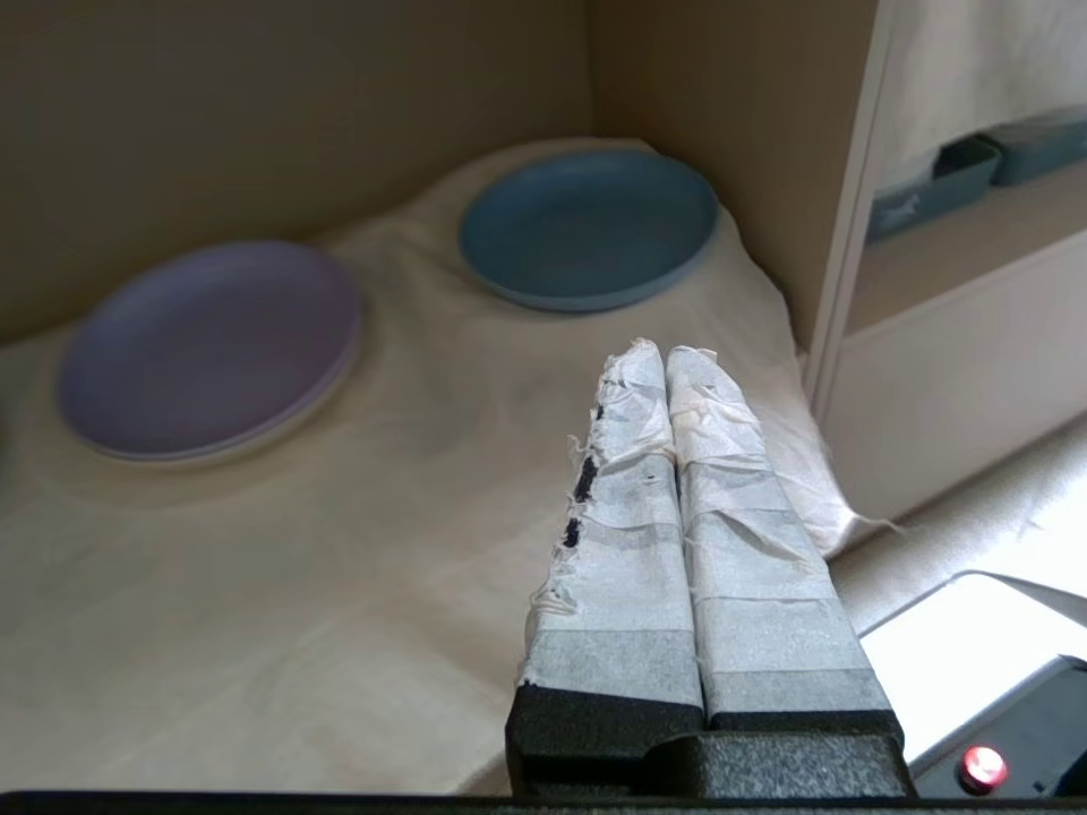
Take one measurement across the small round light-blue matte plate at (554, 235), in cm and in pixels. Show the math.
Actual size ≈ 19.3 cm
Opposite edges: (459, 248), (719, 215)
Apparent size = √((719 - 459)² + (248 - 215)²) = 262 px
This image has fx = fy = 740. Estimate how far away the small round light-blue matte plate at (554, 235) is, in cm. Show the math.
Depth = focal length · actual size / apparent size = 740 · 19.3 / 262 = 54.5 cm
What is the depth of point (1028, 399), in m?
0.774
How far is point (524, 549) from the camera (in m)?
0.435
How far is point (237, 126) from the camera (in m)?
0.569
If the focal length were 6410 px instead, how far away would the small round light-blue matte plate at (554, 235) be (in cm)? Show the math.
Depth = focal length · actual size / apparent size = 6410 · 19.3 / 262 = 472.2 cm
